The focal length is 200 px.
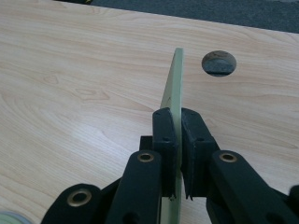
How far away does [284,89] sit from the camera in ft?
0.846

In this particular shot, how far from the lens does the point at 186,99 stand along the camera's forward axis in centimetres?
27.7

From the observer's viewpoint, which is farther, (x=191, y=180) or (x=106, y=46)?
(x=106, y=46)

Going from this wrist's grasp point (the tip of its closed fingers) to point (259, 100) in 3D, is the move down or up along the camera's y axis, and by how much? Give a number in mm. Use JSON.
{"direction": "up", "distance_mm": 22}

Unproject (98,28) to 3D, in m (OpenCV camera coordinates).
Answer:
(-0.094, -0.155, 0.378)

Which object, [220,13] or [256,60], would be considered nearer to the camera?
[256,60]

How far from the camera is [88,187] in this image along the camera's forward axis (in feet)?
0.196

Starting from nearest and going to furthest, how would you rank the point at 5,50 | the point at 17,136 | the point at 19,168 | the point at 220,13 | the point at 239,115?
the point at 239,115, the point at 19,168, the point at 17,136, the point at 5,50, the point at 220,13

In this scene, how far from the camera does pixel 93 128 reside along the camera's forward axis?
0.283 metres

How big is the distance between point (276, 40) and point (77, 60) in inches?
12.49

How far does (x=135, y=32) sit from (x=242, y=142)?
0.829 feet

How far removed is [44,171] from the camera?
0.874 feet

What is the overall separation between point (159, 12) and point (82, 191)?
1366 mm

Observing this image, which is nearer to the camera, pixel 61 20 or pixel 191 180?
pixel 191 180

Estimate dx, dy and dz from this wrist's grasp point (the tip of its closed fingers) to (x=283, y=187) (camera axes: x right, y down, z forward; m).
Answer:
(0.128, 0.074, 0.095)

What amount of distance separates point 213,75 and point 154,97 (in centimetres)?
9.2

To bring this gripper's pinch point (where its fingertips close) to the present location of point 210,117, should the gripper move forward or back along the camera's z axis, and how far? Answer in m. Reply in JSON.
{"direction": "forward", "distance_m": 0.146}

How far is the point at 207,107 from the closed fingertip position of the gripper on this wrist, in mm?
167

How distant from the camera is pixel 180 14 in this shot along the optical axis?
1214 mm

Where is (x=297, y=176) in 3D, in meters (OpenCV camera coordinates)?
(0.158, 0.069, 0.210)

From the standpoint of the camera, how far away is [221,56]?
31.1 centimetres

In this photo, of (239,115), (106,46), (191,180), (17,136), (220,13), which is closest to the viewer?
(191,180)

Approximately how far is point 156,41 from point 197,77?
100 millimetres

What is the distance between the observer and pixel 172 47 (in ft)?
1.068

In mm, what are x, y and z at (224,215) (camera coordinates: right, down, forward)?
(24, 33, 64)

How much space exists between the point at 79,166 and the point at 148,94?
13.2cm

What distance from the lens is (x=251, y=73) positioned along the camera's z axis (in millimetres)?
277
